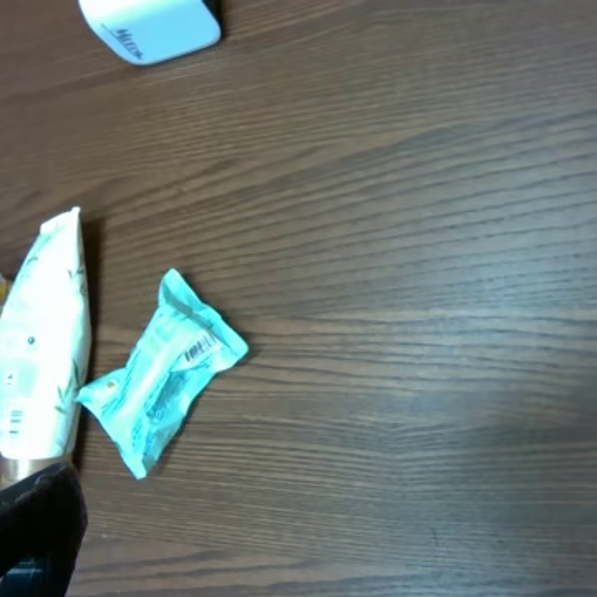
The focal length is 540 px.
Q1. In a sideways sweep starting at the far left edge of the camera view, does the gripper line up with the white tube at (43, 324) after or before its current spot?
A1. Before

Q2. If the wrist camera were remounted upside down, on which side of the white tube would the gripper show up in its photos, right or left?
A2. Left

